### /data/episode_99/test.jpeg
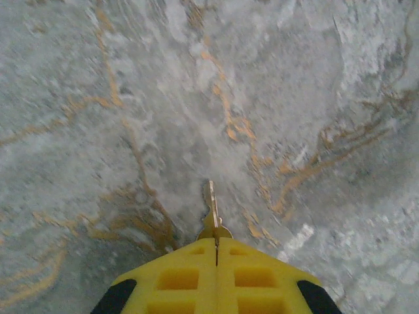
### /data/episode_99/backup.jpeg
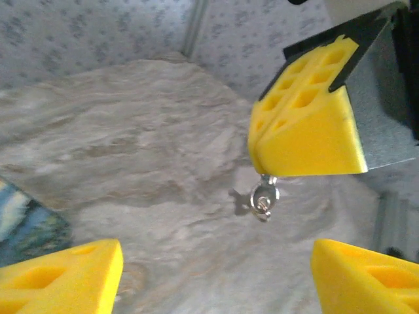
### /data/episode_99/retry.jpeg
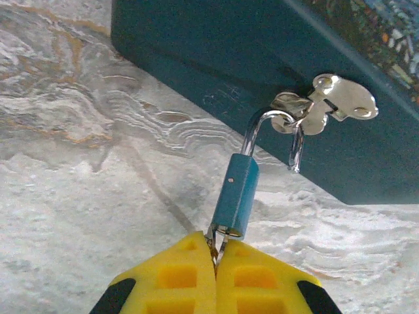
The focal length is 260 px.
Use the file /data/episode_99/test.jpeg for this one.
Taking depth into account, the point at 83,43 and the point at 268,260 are 9.3 cm apart.
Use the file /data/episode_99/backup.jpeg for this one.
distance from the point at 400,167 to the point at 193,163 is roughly 54.0 cm
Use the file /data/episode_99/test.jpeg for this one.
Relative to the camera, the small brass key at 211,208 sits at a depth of 9.8 cm.
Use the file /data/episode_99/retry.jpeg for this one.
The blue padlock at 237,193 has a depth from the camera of 8.1 cm.
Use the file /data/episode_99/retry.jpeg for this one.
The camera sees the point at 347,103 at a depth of 7.8 cm.
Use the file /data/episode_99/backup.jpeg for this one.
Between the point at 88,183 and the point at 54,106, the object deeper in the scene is the point at 54,106.
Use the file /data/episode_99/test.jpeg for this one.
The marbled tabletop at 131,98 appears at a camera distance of 9.1 cm.
